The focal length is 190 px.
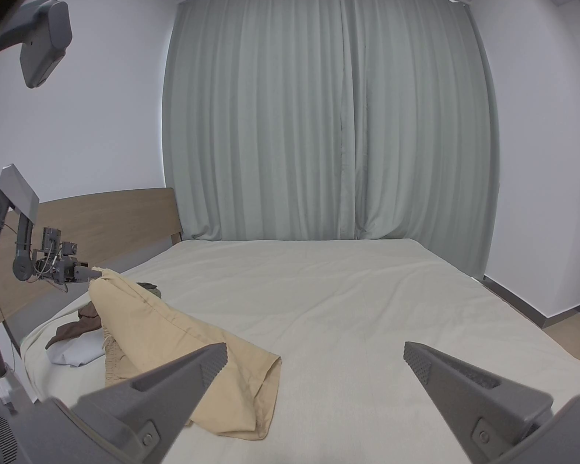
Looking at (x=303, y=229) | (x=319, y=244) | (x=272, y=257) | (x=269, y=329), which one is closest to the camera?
(x=269, y=329)

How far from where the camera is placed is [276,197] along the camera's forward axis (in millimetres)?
1458

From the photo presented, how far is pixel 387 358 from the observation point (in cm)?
34.5

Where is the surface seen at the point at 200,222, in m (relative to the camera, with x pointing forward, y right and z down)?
(1.579, -0.765, -0.084)

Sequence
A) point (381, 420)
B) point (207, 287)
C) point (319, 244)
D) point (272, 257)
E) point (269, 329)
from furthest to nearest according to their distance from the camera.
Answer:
point (319, 244), point (272, 257), point (207, 287), point (269, 329), point (381, 420)

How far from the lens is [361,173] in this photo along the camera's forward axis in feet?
4.297

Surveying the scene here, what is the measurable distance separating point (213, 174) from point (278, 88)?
833 mm

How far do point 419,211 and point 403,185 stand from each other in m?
0.257

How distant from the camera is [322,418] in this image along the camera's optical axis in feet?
0.795

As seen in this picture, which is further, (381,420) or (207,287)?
(207,287)

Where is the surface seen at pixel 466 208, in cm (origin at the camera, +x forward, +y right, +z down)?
(115.2, 140.1, -22.3)

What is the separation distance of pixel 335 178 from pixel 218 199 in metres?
0.931

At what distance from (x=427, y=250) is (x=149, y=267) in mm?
1770

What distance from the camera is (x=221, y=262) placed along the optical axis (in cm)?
106.8

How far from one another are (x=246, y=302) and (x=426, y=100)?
1754 mm

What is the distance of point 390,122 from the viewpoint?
1.165 meters

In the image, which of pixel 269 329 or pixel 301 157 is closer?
pixel 269 329

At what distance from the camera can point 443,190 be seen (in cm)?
118.7

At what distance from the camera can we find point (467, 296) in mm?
512

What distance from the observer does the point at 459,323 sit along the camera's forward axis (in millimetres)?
390

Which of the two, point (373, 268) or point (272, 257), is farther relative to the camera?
point (272, 257)

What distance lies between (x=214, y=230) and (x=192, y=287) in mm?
896

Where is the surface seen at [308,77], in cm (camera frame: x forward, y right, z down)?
(122.0, 10.1, -115.8)
